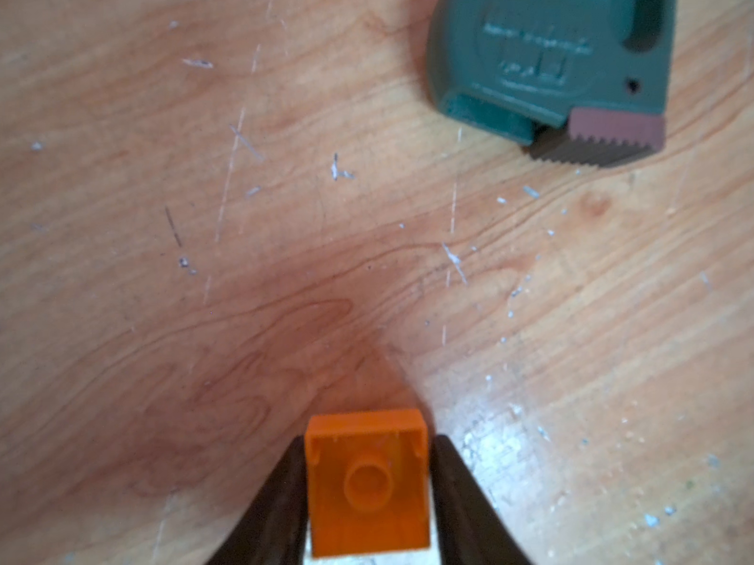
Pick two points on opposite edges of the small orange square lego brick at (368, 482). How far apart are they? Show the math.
Actual size ≈ 3.0 cm
Opposite edges: (307, 486), (427, 479)
Apparent size = √((427 - 307)² + (486 - 479)²) = 120 px
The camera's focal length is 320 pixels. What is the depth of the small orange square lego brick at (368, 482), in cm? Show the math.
Distance from the camera = focal length × actual size / apparent size = 320 × 3.0 / 120 = 8.0 cm
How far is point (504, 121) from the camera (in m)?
0.089
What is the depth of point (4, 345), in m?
0.090
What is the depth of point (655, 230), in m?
0.099
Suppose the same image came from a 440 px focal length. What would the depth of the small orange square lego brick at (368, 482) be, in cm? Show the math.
Distance from the camera = focal length × actual size / apparent size = 440 × 3.0 / 120 = 11.0 cm
